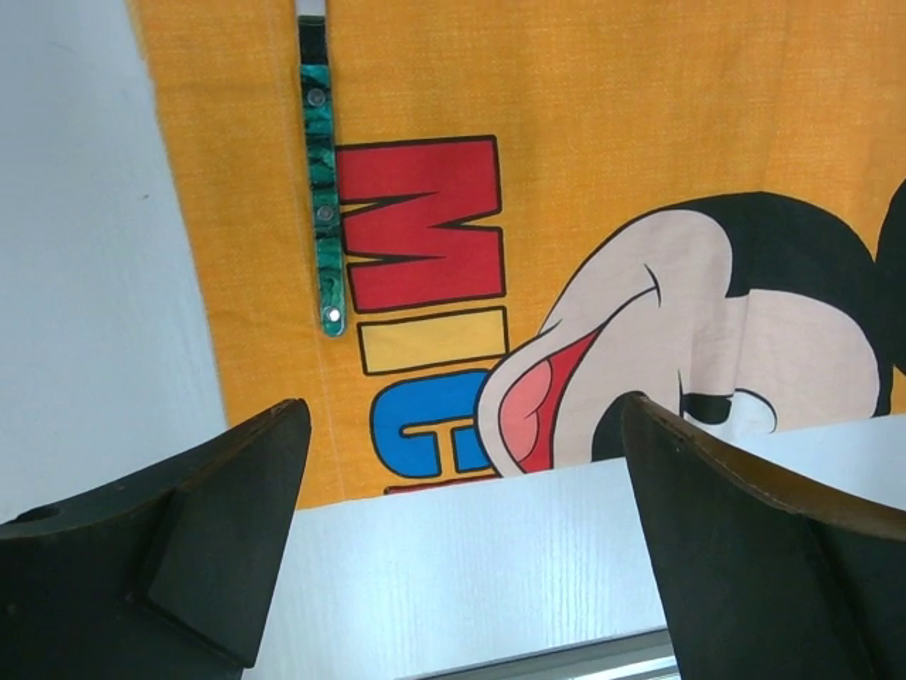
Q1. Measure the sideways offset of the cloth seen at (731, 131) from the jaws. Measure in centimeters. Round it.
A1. right: 13

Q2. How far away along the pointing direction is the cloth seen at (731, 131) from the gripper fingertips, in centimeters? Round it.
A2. 17

